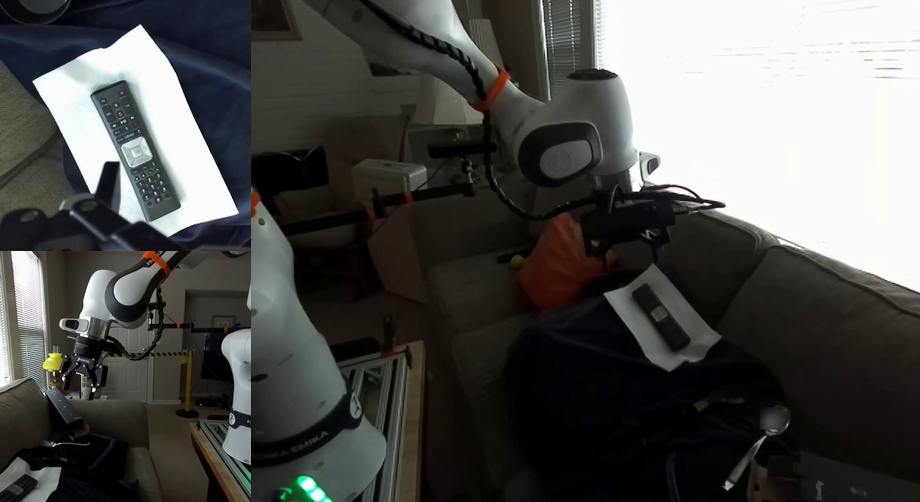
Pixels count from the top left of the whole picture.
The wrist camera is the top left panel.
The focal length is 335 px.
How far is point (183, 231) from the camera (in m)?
0.511
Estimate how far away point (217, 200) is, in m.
0.451
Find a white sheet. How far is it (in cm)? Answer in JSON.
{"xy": [189, 155], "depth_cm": 44.8}
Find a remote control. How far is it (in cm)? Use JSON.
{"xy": [134, 151], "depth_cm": 44.2}
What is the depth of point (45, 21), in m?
0.429
